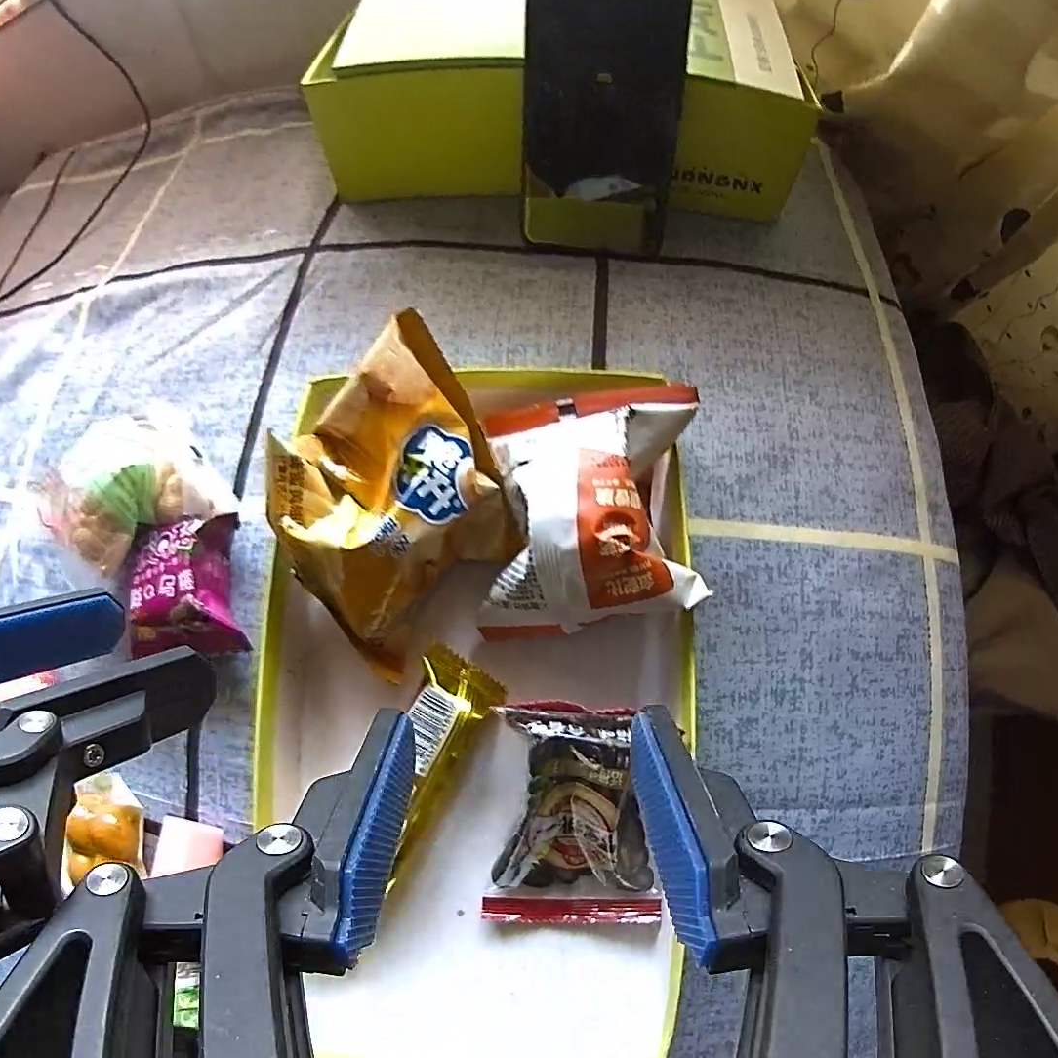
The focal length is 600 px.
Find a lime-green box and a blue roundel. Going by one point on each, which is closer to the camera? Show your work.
Lime-green box: pixel (415, 85), depth ~ 22.9 cm
Blue roundel: pixel (431, 464), depth ~ 19.9 cm
Comparison: 19.9 < 22.9
Closer: blue roundel
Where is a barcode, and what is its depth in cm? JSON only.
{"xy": [436, 711], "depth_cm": 20.4}
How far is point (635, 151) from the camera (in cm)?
24.0
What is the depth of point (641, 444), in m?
0.20
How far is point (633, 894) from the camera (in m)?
0.20
